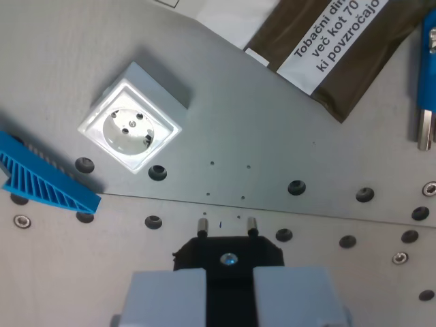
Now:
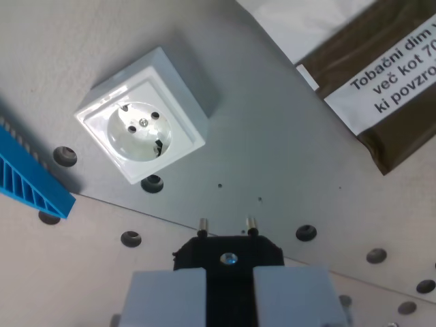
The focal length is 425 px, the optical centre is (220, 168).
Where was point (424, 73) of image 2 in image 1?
[349, 30]
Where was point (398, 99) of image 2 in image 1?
[333, 56]
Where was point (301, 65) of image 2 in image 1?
[248, 49]
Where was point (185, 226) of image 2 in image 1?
[194, 203]
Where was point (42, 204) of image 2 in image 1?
[74, 205]
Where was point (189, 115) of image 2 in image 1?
[164, 109]
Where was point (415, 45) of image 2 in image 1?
[338, 8]
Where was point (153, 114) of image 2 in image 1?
[138, 115]
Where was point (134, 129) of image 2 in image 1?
[127, 130]
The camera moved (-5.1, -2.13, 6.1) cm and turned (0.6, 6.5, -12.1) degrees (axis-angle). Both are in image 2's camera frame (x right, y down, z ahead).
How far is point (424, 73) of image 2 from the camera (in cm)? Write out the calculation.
Same point in image 1: (349, 30)
Lens distortion: small
With the camera's turn undone = (349, 30) rotated by (-0.6, -6.5, 12.1) degrees = (322, 63)
Disparity in x = 322 − 424 = -102 px
Pixels from centre = 322 − 220 = 102 px
Depth = (focal length × move right − pixels from centre × move ahead) ÷ disparity = (425 × (-5.1) − 102 × 6.1) ÷ (-102) = (-2167.5 − 622.2) ÷ (-102) = -2789.7 ÷ (-102) = 27.3 cm
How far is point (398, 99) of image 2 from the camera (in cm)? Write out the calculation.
Same point in image 1: (333, 56)
Lens distortion: small
With the camera's turn undone = (333, 56) rotated by (-0.6, -6.5, 12.1) degrees = (303, 84)
Disparity in x = 303 − 398 = -95 px
Pixels from centre = 303 − 220 = 83 px
Depth = (focal length × move right − pixels from centre × move ahead) ÷ disparity = (425 × (-5.1) − 83 × 6.1) ÷ (-95) = (-2167.5 − 506.3) ÷ (-95) = -2673.8 ÷ (-95) = 28.1 cm
